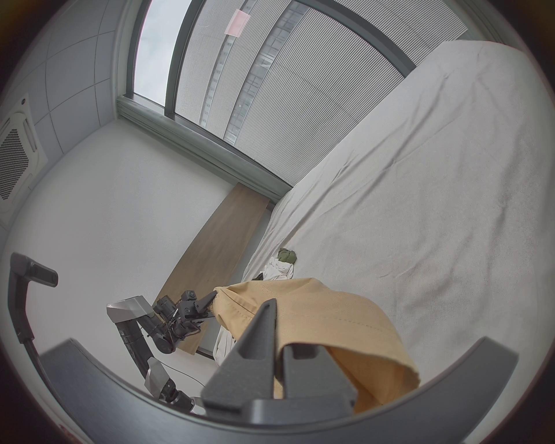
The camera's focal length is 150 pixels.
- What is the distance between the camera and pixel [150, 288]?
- 31.4 in
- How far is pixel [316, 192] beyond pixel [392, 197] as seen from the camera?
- 18.9 in
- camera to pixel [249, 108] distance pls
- 42.7 in
